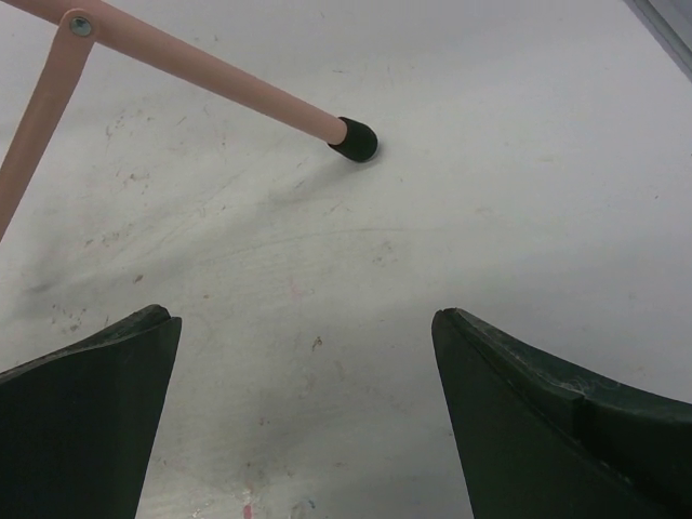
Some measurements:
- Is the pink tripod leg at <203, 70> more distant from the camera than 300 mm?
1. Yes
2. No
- 2
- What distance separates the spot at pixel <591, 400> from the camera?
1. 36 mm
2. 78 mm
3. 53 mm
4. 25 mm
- 2
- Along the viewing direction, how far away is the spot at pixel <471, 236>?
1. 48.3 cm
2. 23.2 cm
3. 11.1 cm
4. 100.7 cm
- 2
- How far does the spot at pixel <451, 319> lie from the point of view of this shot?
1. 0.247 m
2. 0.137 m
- 2
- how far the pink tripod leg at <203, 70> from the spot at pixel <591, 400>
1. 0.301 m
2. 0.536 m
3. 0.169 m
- 3
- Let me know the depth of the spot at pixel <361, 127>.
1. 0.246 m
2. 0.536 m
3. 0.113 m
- 1
